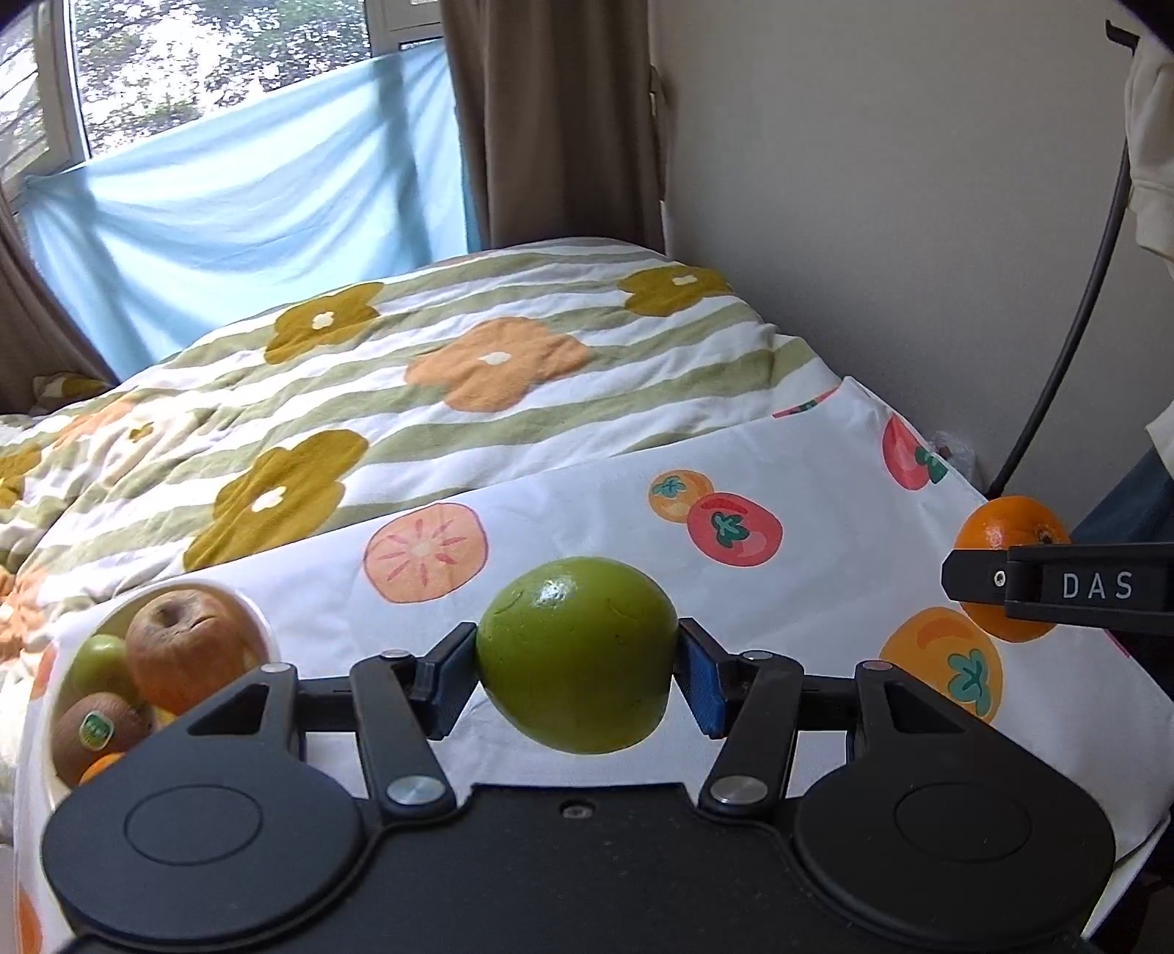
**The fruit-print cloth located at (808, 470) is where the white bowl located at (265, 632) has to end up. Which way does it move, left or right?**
right

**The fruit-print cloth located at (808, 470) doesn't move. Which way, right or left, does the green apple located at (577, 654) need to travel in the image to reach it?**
right

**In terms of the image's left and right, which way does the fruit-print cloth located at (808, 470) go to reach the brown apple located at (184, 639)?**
left

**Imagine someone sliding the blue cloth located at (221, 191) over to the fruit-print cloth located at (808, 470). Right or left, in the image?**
right

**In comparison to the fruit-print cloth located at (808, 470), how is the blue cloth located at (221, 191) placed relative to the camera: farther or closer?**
farther

